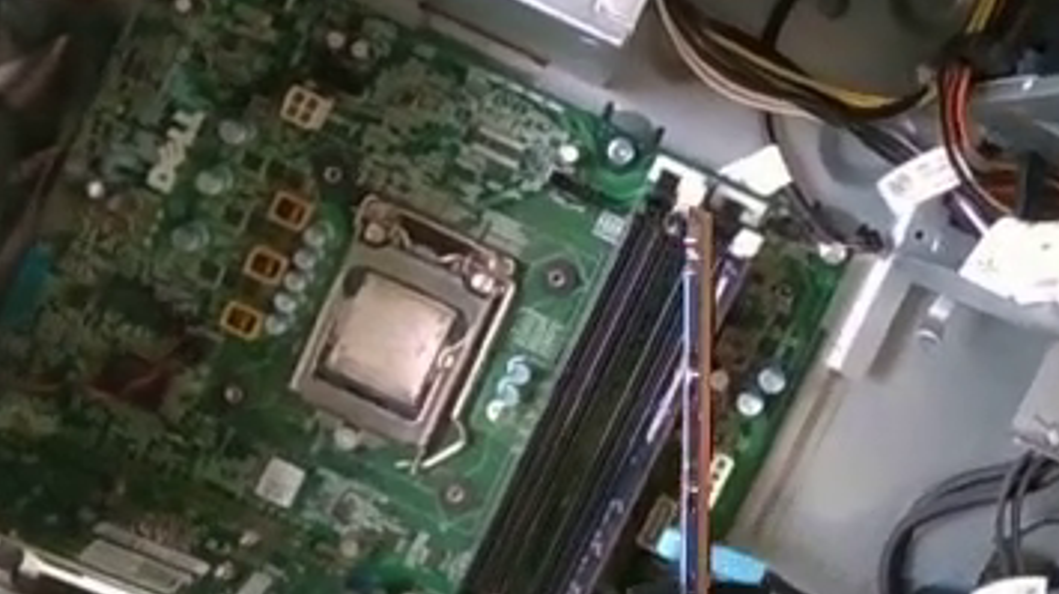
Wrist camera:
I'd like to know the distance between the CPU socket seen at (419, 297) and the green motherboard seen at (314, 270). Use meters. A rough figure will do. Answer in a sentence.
Between the CPU socket seen at (419, 297) and the green motherboard seen at (314, 270), the distance is 0.03 meters.
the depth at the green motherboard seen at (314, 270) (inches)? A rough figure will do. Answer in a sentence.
Along the camera's viewing axis, the green motherboard seen at (314, 270) is 14 inches out.
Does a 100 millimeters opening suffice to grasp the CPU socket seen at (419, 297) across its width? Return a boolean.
True
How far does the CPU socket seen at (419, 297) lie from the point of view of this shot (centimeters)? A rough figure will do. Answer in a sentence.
The CPU socket seen at (419, 297) lies at roughly 36 centimeters from the camera.
